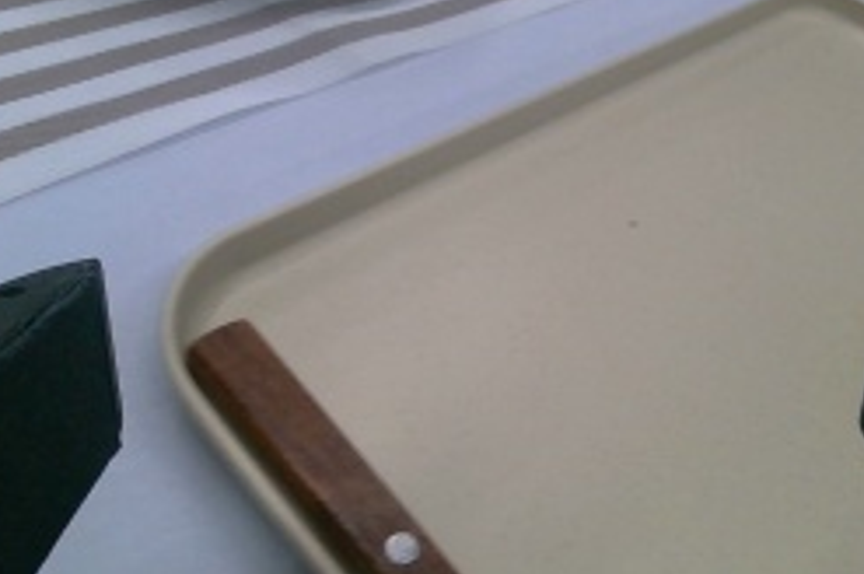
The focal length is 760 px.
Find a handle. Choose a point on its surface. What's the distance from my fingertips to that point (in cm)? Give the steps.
Where the fingertips would meet: pixel (477, 286), depth: about 11.2 cm
Handle: pixel (358, 512), depth: about 14.3 cm
Ahead = object depth - fingertip depth = 14.3 - 11.2 = 3.1 cm
Right of the fingertips: about -1.9 cm
Down from the fingertips: about 4.3 cm
Straight-line distance = sqrt(ahead^2 + right^2 + down^2) = sqrt(3.1^2 + (-1.9)^2 + 4.3^2) = 5.6 cm
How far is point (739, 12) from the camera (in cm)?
33.3
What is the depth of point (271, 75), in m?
0.252
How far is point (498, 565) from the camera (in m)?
0.156
